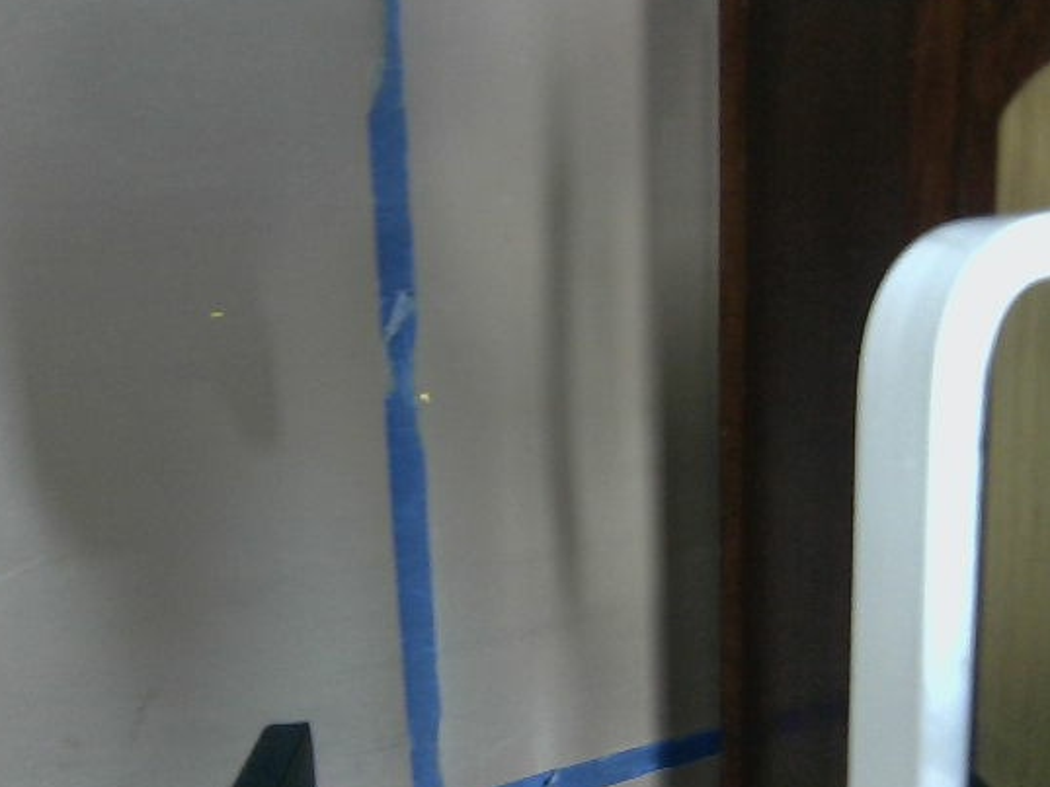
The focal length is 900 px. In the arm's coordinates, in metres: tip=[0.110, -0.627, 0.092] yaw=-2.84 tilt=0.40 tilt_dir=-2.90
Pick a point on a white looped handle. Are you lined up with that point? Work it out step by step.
White looped handle: pixel (918, 528)
Spot straight below the gripper: (418, 578)
Offset right in the picture ≈ 0.041 m
Offset up in the picture ≈ 0.042 m
Picture right, in the arm's axes = (cos(yaw), sin(yaw)) = (cos(-2.84), sin(-2.84)) = (-0.955, -0.297)
Picture up, in the arm's axes = (-sin(yaw), cos(yaw)) = (0.297, -0.955)
Move = offset right · picture right + offset up · picture up = 0.041 · (-0.955, -0.297) + 0.042 · (0.297, -0.955) = (-0.027, -0.052) m
Goal = tip + move = (0.110, -0.627) + (-0.027, -0.052) = (0.083, -0.679) m
Distance to move = √((-0.027)² + (-0.052)²) = 0.059 m
Lined up (within 0.02 m)? 0.059 ≥ 0.02, so no
